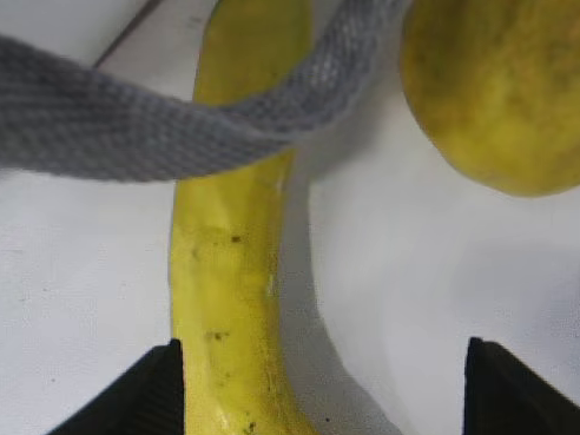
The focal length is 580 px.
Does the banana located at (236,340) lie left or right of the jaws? left
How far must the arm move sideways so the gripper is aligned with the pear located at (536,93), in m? 0.05 metres to the right
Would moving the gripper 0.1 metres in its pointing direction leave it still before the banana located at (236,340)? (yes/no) no
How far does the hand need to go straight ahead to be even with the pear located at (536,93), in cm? approximately 5 centimetres
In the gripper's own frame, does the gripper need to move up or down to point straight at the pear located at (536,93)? up
